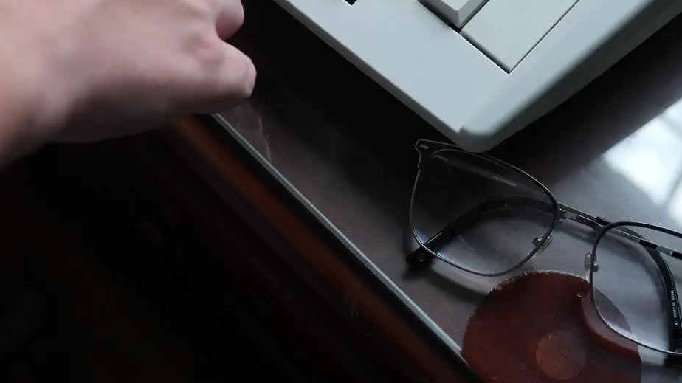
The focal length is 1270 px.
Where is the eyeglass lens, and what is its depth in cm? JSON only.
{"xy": [477, 212], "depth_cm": 48.1}
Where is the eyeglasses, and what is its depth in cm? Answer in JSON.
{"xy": [615, 265], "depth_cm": 46.8}
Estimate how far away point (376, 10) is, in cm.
46.5
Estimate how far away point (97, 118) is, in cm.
41.0
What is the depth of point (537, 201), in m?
0.474
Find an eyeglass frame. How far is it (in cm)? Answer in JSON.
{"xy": [590, 258], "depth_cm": 46.7}
